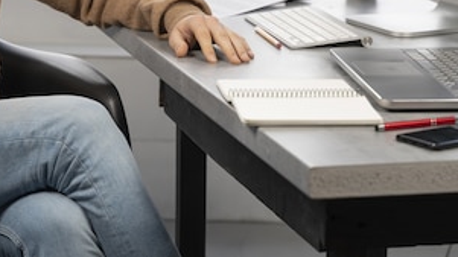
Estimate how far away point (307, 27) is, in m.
3.504
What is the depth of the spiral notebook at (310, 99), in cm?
301.2
